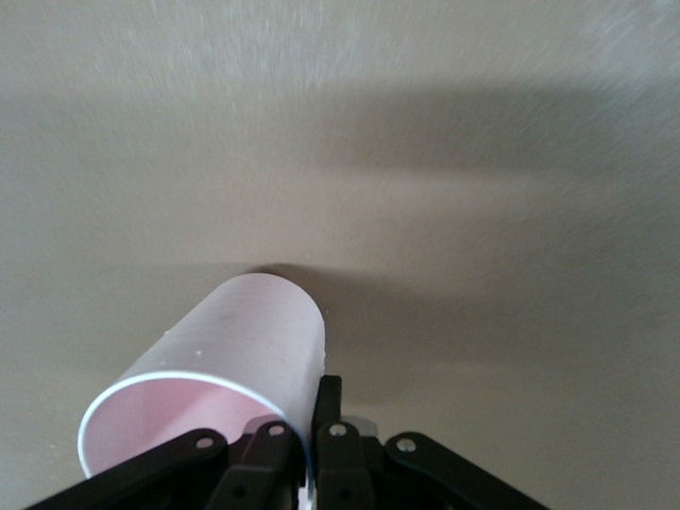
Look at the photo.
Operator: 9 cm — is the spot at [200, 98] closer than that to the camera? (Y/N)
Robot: N.
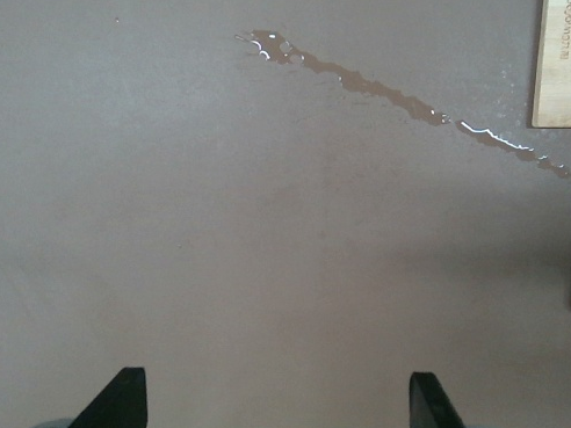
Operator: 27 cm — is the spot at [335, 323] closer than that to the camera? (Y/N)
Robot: N.
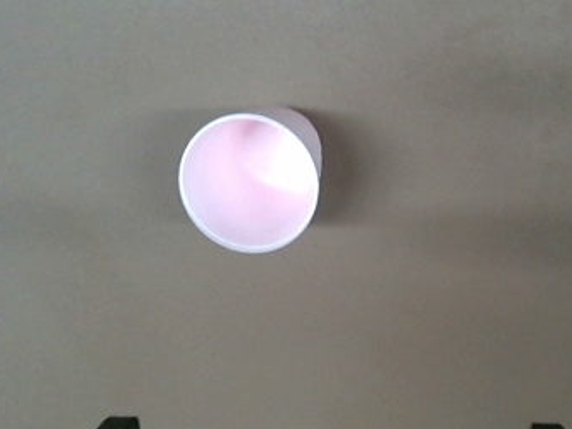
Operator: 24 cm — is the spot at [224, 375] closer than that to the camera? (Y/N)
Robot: N.
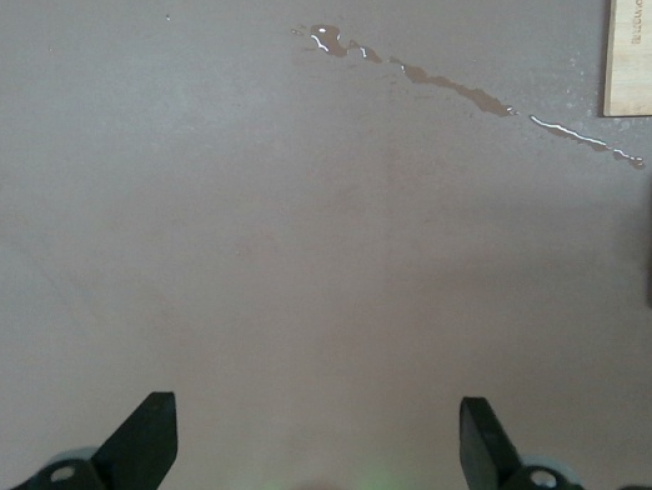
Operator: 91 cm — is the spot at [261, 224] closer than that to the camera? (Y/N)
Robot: Y.
